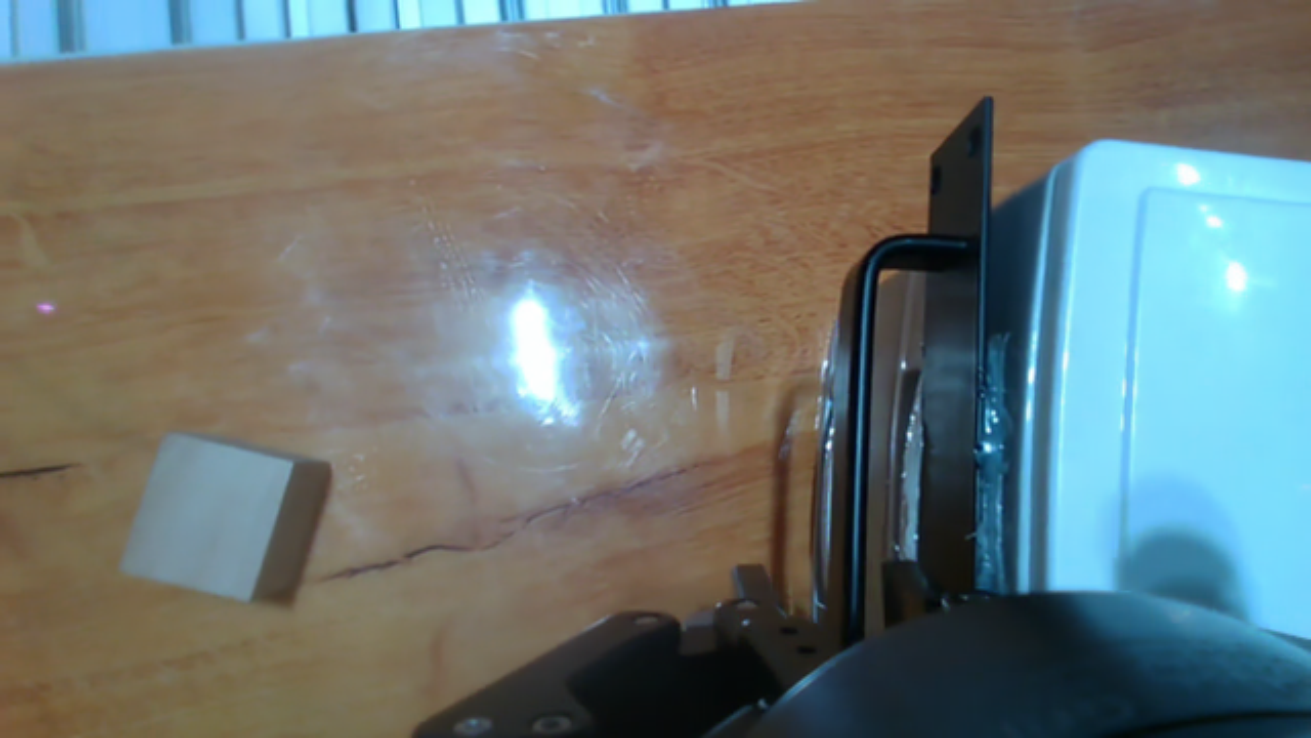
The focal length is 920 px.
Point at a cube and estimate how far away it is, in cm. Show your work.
Location: (234, 499)
Opposite edges: (144, 499), (312, 537)
Span in pixels = sqrt((312 - 144)^2 + (537 - 499)^2) = 172 px
Actual span ≈ 6.2 cm
Depth = focal length * actual span / span in pixels = 920 * 6.2 / 172 = 33.2 cm
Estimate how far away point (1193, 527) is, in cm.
19.7
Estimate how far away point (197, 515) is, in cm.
32.0
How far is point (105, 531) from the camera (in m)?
0.363
